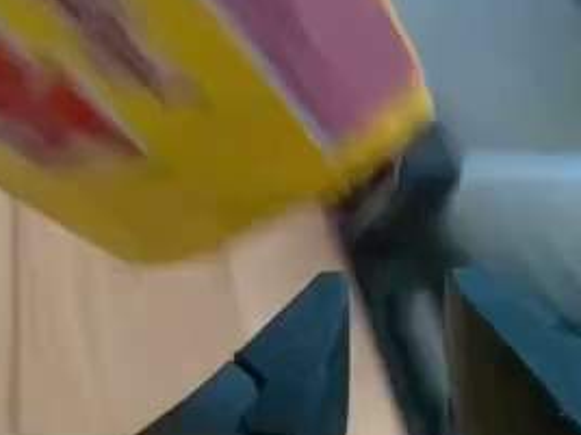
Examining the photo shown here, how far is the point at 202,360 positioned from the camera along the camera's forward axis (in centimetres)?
22.0

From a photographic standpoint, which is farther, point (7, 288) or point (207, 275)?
point (207, 275)

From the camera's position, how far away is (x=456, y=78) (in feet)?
5.835

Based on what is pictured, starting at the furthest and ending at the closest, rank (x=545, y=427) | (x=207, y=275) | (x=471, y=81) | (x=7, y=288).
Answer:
(x=471, y=81) > (x=207, y=275) > (x=7, y=288) > (x=545, y=427)

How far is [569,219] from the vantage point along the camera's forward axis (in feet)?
2.174

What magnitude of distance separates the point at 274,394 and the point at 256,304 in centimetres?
17.0

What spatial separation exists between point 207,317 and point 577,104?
1.885m

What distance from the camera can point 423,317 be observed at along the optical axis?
246 mm

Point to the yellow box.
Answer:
[61, 14]

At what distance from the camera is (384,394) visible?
232 mm

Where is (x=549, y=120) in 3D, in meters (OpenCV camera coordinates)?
(0.684, -0.258, 1.805)

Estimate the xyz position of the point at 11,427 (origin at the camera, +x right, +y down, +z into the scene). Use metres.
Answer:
(-0.073, 0.055, 0.192)

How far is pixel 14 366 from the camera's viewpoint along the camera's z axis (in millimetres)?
202

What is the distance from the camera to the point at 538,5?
2.167m

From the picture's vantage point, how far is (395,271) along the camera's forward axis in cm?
25.8

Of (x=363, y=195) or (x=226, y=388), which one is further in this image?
(x=363, y=195)

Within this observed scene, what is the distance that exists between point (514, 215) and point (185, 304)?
1.682 feet
